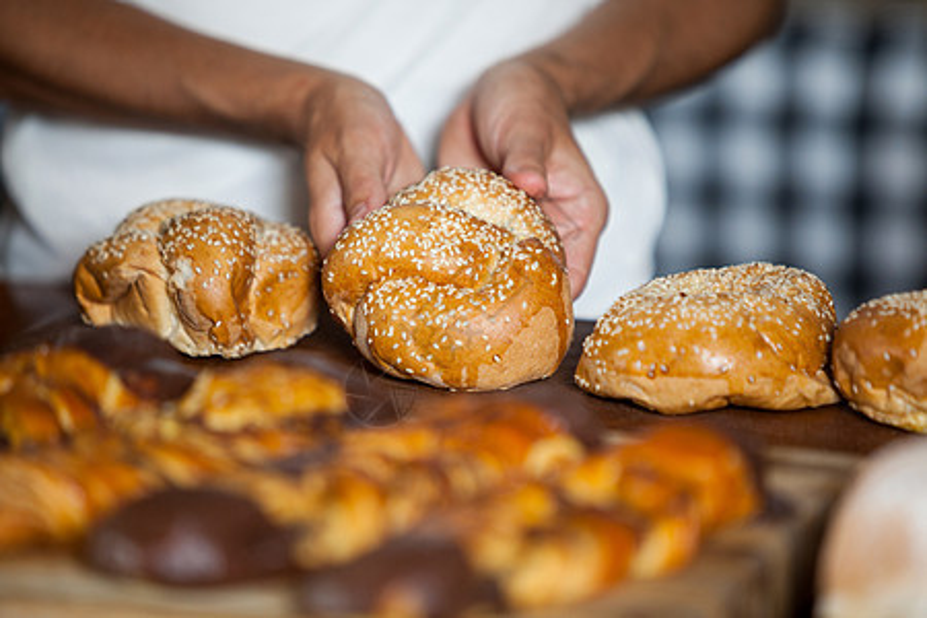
Measured from the camera, the glazed bun at (715,342) is 94 cm away.
Measured from the camera, the spot at (664,340) is 94 cm away.
Measured from the camera, the spot at (538,454) is 74 cm away.
Measured from the camera, the spot at (318,165) is 109 cm away.
